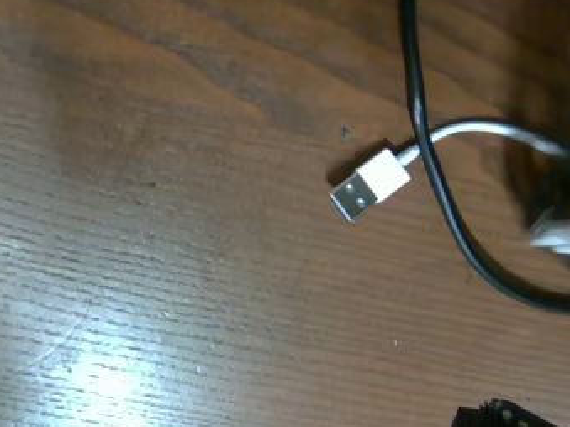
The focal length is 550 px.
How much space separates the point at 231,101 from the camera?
0.585 feet

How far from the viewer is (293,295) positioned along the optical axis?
0.203 meters

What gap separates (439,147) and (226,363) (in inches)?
4.34

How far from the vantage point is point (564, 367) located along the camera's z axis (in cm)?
24.6

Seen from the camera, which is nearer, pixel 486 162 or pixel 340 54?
pixel 340 54

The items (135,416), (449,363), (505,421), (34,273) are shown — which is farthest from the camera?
(449,363)

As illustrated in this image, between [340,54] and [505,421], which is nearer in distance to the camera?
[505,421]

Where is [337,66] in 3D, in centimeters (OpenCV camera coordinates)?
(1.6, -4.8, 18.5)

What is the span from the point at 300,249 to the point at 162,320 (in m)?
0.056

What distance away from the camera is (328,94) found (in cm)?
18.7

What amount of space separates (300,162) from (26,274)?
3.96 inches

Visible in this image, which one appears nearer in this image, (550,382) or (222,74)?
(222,74)

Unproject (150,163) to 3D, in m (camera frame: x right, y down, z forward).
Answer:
(-0.044, -0.016, 0.176)

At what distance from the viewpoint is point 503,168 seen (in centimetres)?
21.2

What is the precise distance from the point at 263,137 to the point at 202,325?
0.233 ft

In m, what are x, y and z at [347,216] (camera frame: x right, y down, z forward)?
(0.021, 0.001, 0.200)

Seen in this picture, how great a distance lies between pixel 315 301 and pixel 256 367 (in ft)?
0.111

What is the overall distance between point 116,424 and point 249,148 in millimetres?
115

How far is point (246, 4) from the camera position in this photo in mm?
172

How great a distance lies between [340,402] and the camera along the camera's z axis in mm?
221

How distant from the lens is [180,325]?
19.4cm

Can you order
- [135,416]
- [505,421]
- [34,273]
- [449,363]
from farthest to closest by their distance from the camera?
[449,363] > [135,416] > [34,273] > [505,421]

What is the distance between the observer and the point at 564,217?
225 millimetres
